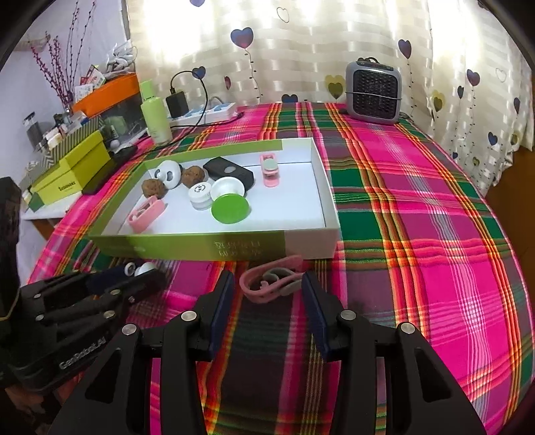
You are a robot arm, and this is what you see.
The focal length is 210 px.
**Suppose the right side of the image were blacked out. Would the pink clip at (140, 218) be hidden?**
No.

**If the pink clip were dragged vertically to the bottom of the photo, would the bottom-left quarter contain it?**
Yes.

